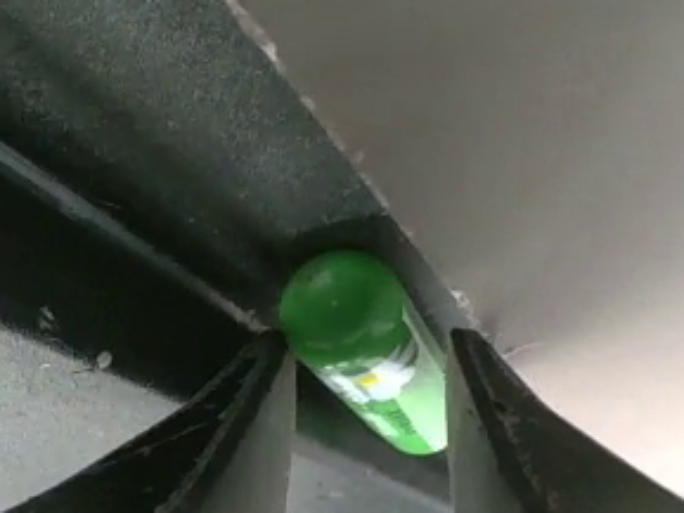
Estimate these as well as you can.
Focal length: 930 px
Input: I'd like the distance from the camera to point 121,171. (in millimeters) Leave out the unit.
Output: 107
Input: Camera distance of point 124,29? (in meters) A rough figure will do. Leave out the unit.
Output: 0.08
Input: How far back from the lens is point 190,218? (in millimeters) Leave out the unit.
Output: 120
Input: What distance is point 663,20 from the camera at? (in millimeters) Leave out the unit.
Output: 68
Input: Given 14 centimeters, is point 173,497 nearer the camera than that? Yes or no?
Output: Yes
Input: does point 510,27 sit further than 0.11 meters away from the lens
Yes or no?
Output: No
